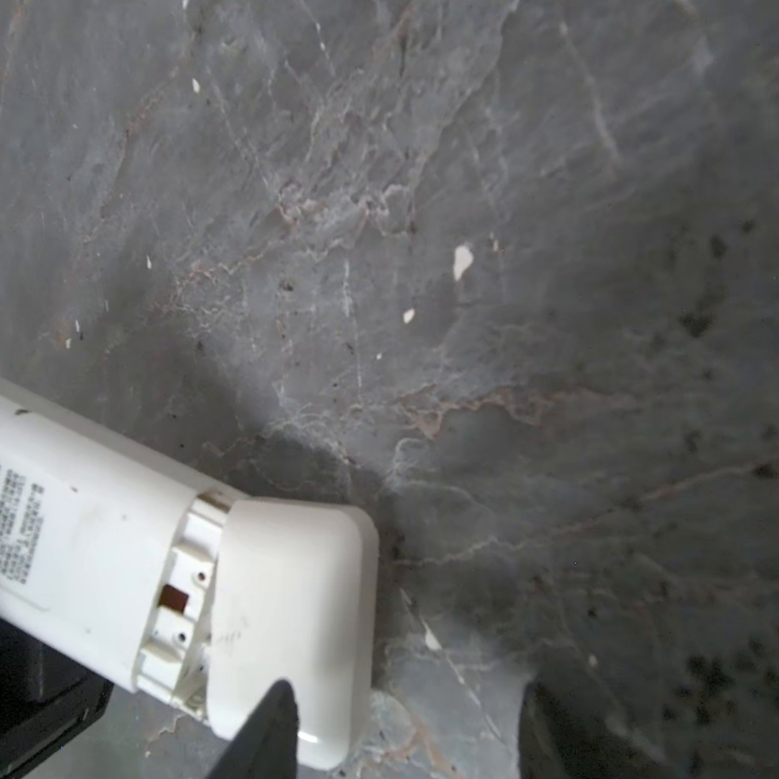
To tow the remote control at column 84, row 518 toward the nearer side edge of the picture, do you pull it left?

yes

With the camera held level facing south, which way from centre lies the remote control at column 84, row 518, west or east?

east

